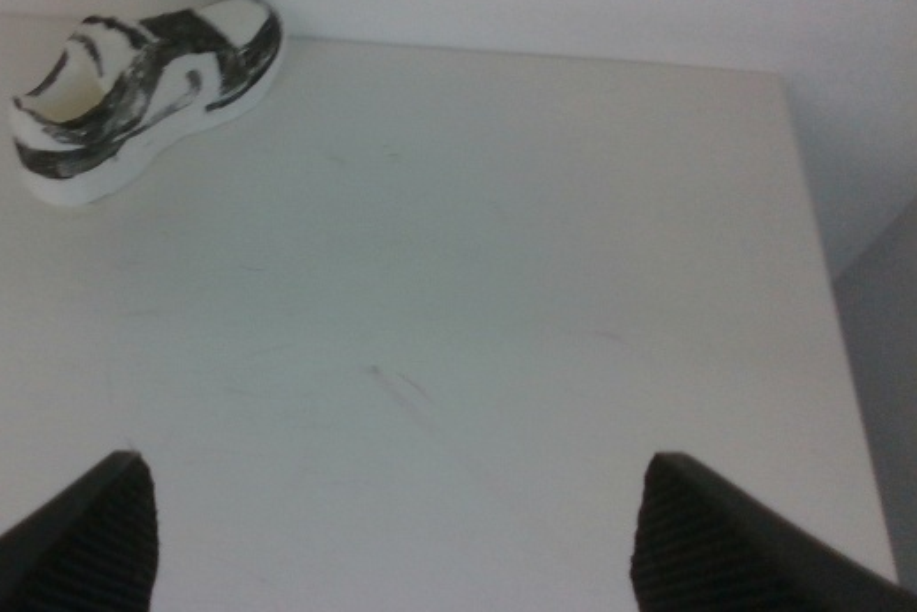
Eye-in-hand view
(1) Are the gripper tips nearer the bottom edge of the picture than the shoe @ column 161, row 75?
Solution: yes
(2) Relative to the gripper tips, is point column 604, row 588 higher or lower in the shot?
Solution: lower
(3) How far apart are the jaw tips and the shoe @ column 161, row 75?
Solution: 13.4in
